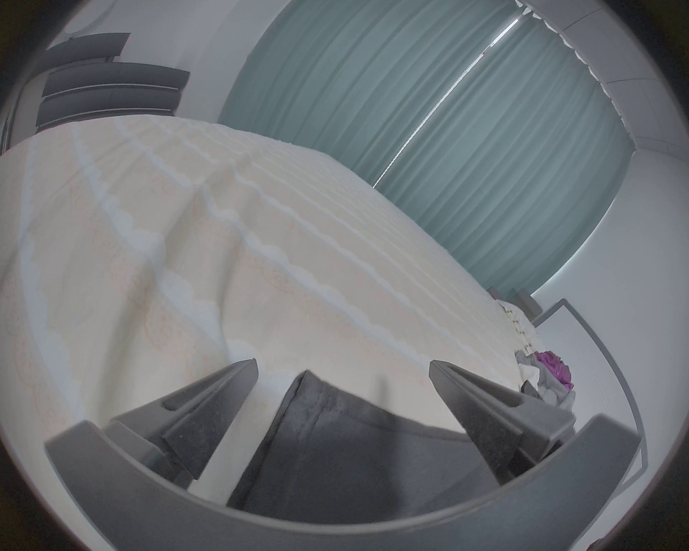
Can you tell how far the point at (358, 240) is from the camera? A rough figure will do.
It's roughly 26 centimeters from the lens.

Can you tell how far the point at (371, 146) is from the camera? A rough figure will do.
It's roughly 112 centimeters from the lens.

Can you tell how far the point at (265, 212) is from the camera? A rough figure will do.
It's roughly 17 centimeters from the lens.

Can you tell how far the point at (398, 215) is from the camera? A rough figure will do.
It's roughly 77 centimeters from the lens.

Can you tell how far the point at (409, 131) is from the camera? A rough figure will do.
It's roughly 101 centimeters from the lens.

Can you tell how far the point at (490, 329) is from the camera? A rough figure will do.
It's roughly 43 centimeters from the lens.

